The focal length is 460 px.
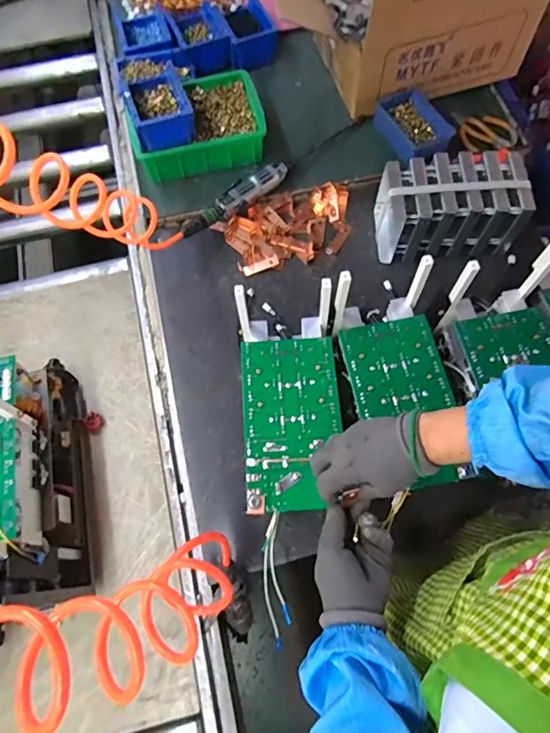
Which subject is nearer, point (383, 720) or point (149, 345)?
point (383, 720)

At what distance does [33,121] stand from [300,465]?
1.033 metres

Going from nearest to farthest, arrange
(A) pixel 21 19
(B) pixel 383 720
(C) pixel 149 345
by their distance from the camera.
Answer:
(B) pixel 383 720 → (C) pixel 149 345 → (A) pixel 21 19

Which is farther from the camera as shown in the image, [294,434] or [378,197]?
[378,197]

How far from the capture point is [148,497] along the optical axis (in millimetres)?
700

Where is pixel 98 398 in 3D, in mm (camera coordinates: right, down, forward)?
(-290, 52, 760)

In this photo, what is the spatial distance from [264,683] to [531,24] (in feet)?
5.483

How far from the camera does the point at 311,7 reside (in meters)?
0.792

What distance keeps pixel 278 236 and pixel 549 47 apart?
5.671 ft

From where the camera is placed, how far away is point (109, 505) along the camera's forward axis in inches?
27.47

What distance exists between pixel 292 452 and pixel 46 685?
438mm

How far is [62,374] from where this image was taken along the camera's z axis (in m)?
0.725

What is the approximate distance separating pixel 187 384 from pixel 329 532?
0.359 m

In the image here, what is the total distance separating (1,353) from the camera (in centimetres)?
80.2

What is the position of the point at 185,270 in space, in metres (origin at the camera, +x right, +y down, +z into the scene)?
(-0.164, -0.175, 0.841)

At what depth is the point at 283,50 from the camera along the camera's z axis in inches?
40.42

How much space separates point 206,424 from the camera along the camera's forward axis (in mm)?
731

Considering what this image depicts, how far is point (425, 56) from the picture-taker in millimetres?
857

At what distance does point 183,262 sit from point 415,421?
545 mm

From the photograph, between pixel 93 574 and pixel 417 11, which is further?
pixel 417 11

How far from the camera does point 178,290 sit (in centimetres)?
82.7

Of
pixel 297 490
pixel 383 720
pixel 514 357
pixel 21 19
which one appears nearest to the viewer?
pixel 383 720

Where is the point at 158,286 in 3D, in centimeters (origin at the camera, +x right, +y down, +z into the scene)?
(-21.1, -14.4, 83.4)
